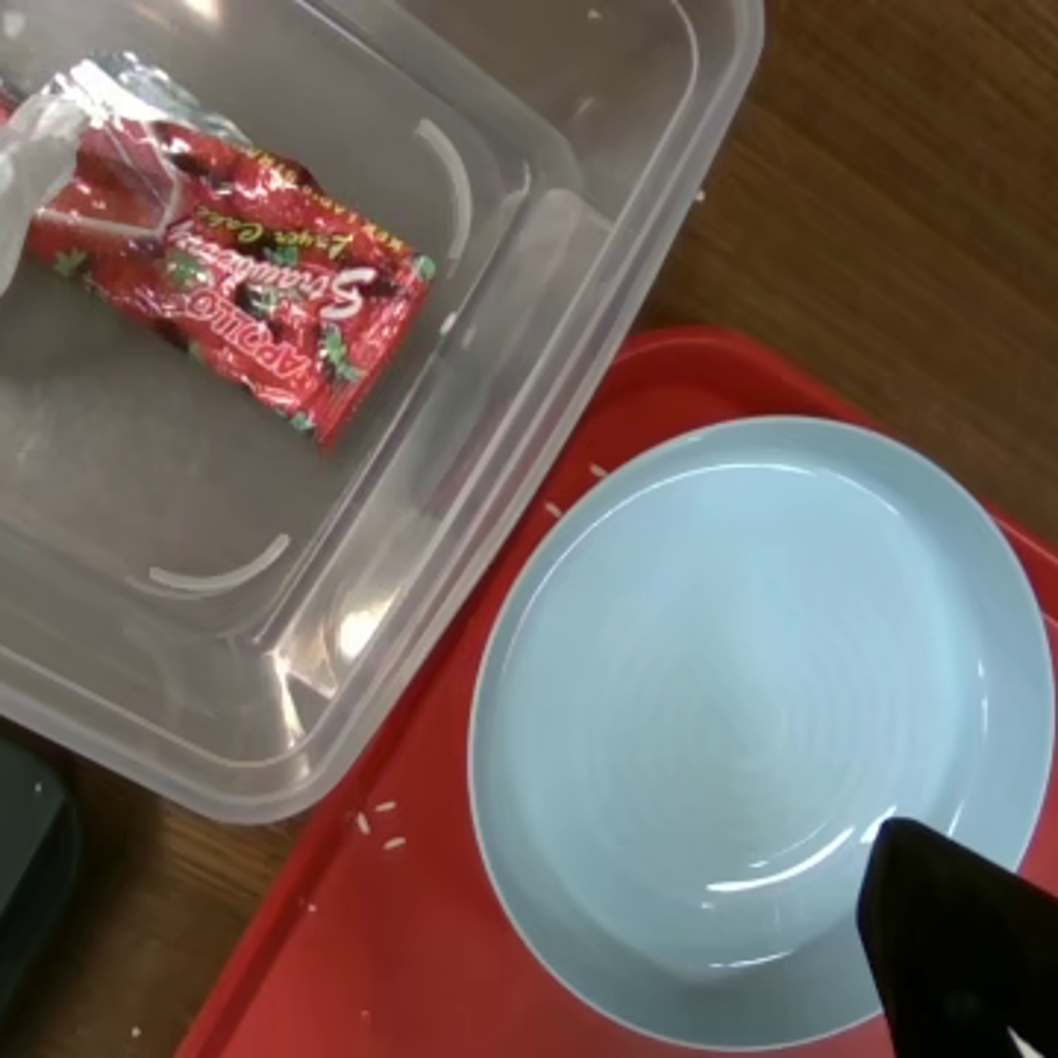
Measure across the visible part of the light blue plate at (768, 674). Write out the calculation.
Physical span ≈ 18.7 cm
Edges: (540, 957), (971, 499)
Span in the image = √((971 - 540)² + (957 - 499)²) = 629 px
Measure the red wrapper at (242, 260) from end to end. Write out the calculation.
Physical span ≈ 8.8 cm
Edges: (81, 155), (389, 356)
Span in the image = √((389 - 81)² + (356 - 155)²) = 368 px
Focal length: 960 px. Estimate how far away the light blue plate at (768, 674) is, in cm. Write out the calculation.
Depth = focal length · physical span / span in the image = 960 · 18.7 / 629 = 28.5 cm
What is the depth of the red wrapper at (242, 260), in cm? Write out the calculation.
Depth = focal length · physical span / span in the image = 960 · 8.8 / 368 = 23.0 cm
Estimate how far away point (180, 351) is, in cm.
24.3
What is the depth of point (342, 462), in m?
0.264
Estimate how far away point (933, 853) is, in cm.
8.4
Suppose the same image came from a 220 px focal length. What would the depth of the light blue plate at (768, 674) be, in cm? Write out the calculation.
Depth = focal length · physical span / span in the image = 220 · 18.7 / 629 = 6.5 cm
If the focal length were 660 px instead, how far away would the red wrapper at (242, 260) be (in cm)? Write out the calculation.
Depth = focal length · physical span / span in the image = 660 · 8.8 / 368 = 15.8 cm
